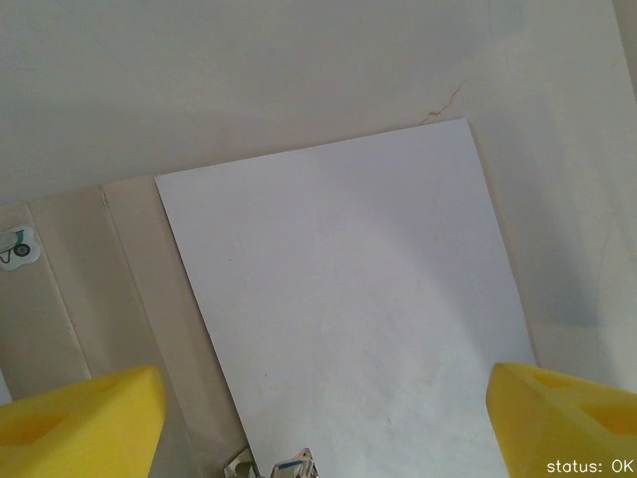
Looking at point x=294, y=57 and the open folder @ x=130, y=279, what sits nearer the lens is the open folder @ x=130, y=279.
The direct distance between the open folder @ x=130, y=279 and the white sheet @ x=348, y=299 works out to 9.5 centimetres.
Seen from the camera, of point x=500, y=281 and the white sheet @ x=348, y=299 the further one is point x=500, y=281.
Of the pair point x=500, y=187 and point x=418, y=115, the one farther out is point x=500, y=187.
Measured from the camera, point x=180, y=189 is 14.4 centimetres away.
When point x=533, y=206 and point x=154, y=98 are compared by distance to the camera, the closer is point x=154, y=98.
